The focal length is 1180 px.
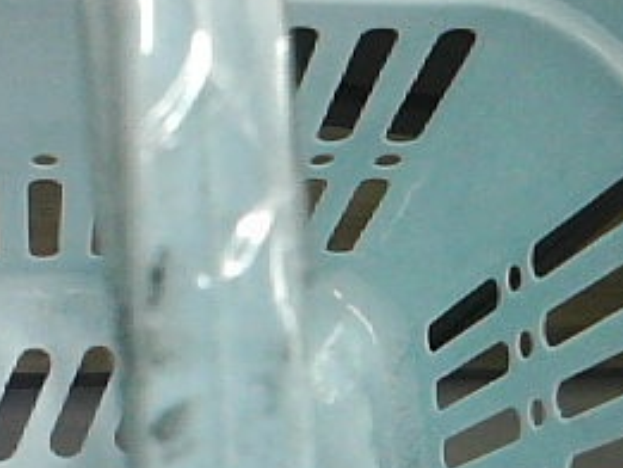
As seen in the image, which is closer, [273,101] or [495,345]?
[273,101]

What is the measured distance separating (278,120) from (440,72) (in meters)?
0.189

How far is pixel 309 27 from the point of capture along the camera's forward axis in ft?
0.769

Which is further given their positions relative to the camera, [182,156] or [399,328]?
[399,328]

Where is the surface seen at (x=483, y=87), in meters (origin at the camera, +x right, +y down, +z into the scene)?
(0.037, -0.031, 0.257)

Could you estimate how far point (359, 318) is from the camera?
347 millimetres

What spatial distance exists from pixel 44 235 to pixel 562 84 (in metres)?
0.145

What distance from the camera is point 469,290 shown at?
0.317 meters

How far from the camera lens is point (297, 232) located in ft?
0.283

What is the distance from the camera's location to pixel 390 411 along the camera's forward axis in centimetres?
33.7

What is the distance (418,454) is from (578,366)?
0.074 metres

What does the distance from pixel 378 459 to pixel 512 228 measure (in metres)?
0.087

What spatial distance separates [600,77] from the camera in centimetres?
23.7

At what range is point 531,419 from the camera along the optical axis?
0.286m

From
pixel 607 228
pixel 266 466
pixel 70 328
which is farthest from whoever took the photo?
pixel 70 328

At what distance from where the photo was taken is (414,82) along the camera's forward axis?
0.275 meters

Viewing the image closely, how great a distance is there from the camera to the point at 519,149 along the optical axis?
266 millimetres

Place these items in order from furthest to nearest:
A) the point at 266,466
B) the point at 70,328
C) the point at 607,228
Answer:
the point at 70,328, the point at 607,228, the point at 266,466

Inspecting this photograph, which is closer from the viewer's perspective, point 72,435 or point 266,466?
point 266,466

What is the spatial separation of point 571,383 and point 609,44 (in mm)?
92

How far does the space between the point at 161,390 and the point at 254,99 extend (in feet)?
0.073

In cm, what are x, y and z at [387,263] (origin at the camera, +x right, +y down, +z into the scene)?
(2.1, 0.9, 32.9)

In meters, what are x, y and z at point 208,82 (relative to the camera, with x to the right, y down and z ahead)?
(-0.007, -0.011, 0.085)
